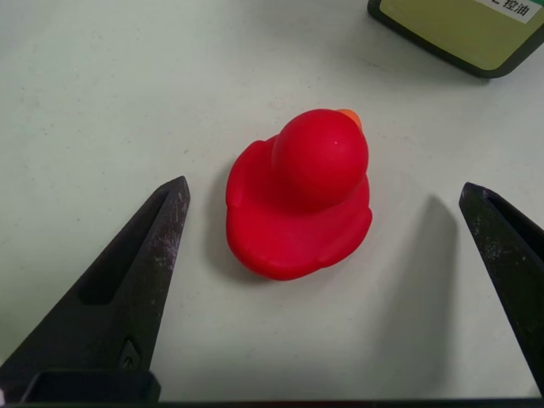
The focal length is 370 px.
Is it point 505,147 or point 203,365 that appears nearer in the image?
point 203,365

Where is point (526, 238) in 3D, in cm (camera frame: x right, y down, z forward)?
(6.5, 0.9, 8.8)

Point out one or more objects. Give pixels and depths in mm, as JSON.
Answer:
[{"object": "duck", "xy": [301, 198], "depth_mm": 97}]

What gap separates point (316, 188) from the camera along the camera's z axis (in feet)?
0.304

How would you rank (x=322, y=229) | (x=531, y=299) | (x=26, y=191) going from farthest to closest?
(x=26, y=191) → (x=322, y=229) → (x=531, y=299)

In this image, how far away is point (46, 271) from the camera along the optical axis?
12.1 centimetres

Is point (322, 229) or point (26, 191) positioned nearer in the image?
point (322, 229)

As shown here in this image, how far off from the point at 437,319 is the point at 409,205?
4.0 cm

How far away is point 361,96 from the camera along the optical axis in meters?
0.139

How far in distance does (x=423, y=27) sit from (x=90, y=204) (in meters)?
0.136

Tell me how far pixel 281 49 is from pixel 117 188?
8.1cm

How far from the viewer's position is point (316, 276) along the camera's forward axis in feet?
0.397

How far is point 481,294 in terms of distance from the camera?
0.392 feet

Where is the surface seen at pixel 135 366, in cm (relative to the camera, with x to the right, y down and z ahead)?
(-2.8, 3.4, 7.8)

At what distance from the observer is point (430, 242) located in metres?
0.124

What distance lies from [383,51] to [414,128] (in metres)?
0.035

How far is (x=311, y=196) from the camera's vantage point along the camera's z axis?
0.095 metres

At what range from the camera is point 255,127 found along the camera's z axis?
0.135m
